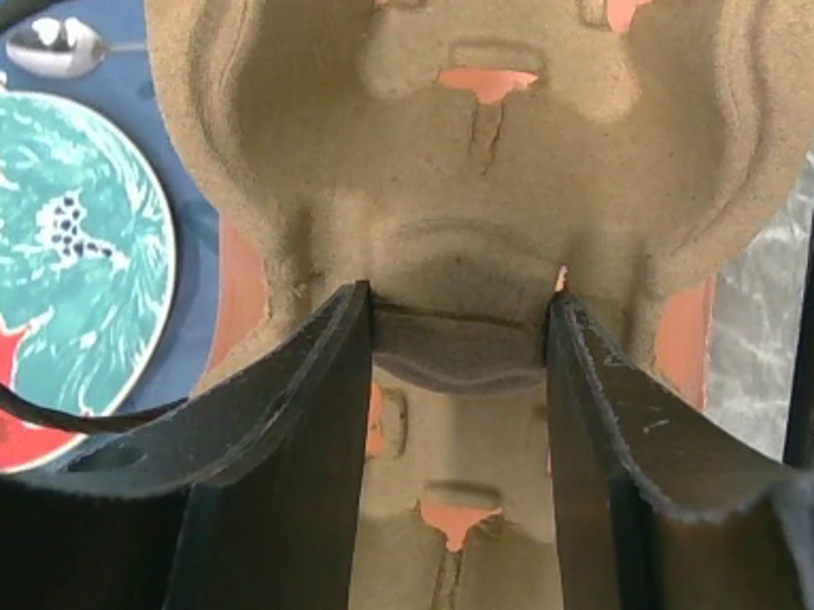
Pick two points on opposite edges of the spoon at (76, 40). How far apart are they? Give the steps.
Real span ≈ 3.5 cm
Opposite edges: (76, 20), (76, 77)
Span in pixels = 77 - 20 = 57 px
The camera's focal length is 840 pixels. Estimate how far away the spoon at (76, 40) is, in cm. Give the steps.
Distance from the camera = focal length * real span / span in pixels = 840 * 3.5 / 57 = 51.6 cm
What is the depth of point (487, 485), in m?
0.173
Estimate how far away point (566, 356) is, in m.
0.119
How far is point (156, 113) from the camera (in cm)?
49.5
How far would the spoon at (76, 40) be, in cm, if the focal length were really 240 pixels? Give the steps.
Distance from the camera = focal length * real span / span in pixels = 240 * 3.5 / 57 = 14.7 cm
